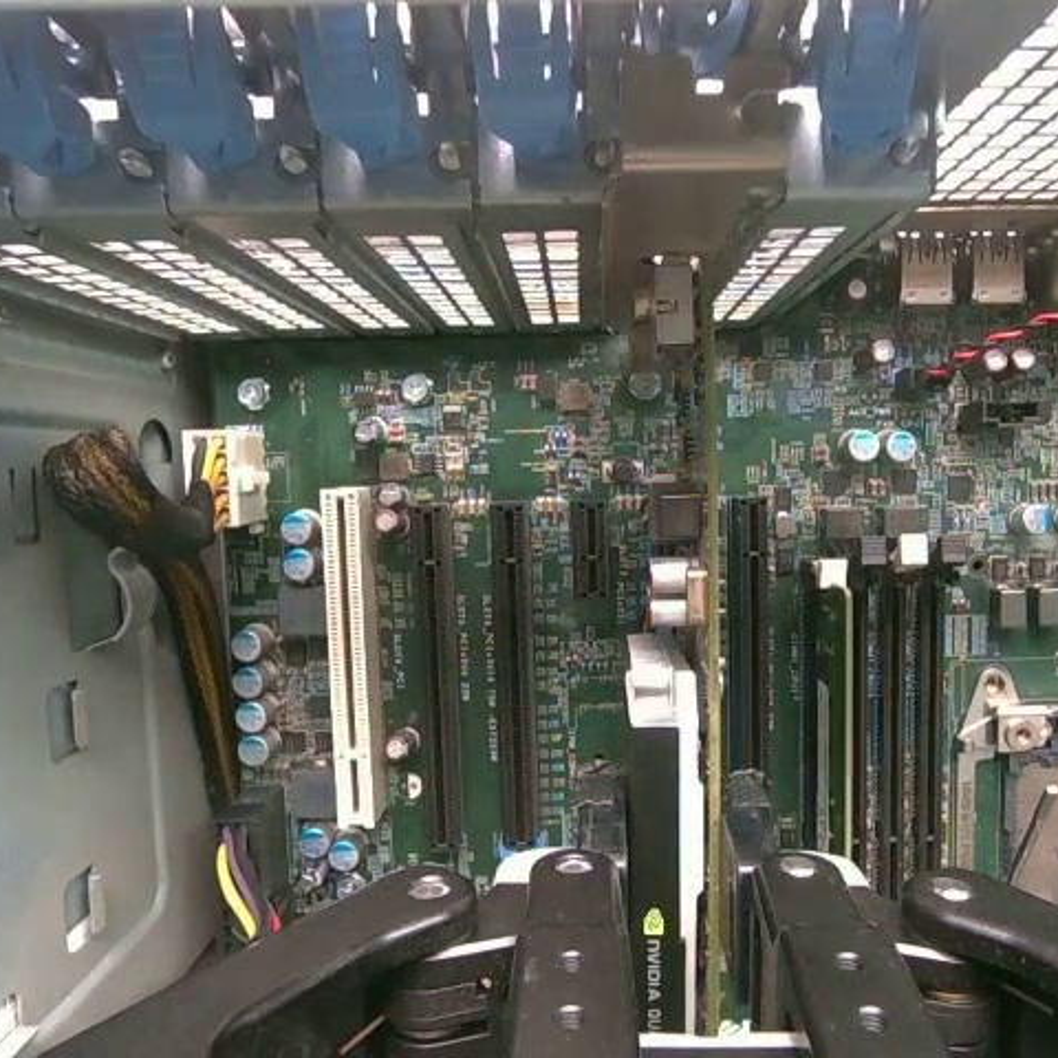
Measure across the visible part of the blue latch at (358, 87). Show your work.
Real size: about 1.2 cm
Opposite edges: (306, 100), (407, 75)
Size in the image = sqrt((407 - 306)^2 + (100 - 75)^2) = 104 px
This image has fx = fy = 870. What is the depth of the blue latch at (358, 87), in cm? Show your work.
Distance = focal length * real size / size in the image = 870 * 1.2 / 104 = 10.0 cm
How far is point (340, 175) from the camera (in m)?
0.113
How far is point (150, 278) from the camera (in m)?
0.151
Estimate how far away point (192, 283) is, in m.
0.155
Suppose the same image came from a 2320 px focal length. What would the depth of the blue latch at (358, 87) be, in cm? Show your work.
Distance = focal length * real size / size in the image = 2320 * 1.2 / 104 = 26.8 cm
